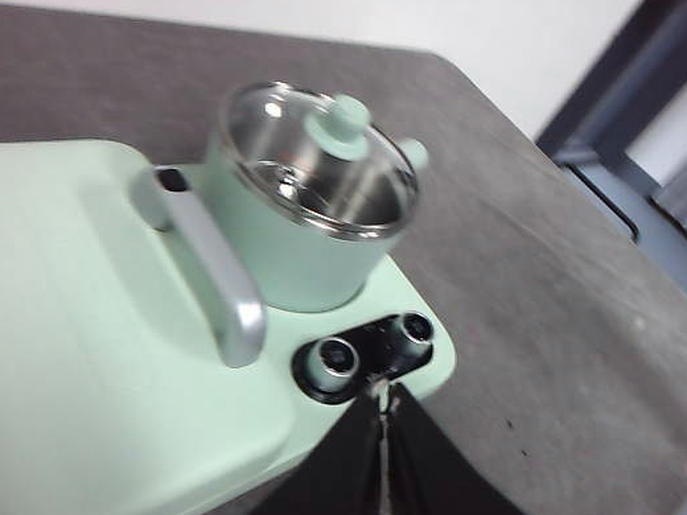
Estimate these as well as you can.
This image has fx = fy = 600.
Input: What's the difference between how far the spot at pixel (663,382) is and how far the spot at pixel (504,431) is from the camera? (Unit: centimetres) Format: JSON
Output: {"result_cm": 16.1}
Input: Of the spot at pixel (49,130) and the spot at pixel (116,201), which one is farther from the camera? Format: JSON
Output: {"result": "spot at pixel (49,130)"}
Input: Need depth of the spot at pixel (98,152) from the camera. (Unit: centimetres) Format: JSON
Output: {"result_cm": 42.8}
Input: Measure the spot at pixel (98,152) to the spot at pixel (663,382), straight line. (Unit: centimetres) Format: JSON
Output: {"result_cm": 64.7}
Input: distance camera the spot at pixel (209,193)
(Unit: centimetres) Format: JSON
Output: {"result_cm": 42.7}
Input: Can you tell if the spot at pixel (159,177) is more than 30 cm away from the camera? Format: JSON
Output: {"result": true}
